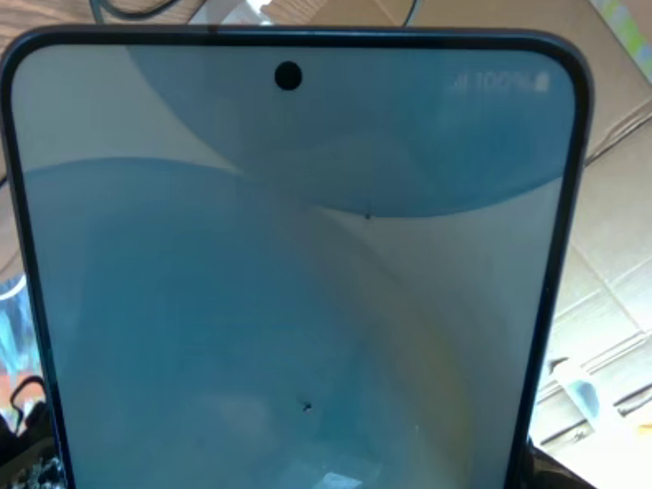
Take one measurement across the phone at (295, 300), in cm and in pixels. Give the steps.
Physical span ≈ 7.1 cm
Opposite edges: (32, 297), (552, 303)
Span in the image = √((552 - 32)² + (303 - 297)²) = 520 px
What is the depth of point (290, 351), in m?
0.075
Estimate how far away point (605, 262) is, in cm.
85.4
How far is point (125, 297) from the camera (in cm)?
7.3
